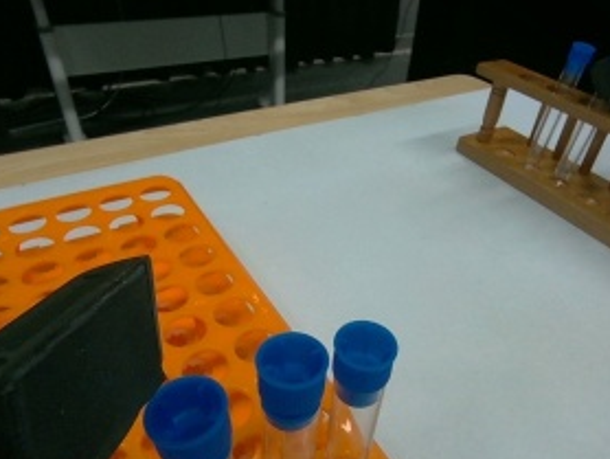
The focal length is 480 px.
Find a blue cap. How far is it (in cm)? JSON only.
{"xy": [292, 361], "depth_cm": 10.8}
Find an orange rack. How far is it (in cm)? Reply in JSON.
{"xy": [16, 251], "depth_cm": 23.6}
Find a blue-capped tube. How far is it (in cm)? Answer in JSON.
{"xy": [365, 339], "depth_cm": 12.4}
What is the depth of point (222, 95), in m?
2.092
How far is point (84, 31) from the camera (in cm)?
146.4
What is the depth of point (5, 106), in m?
1.804
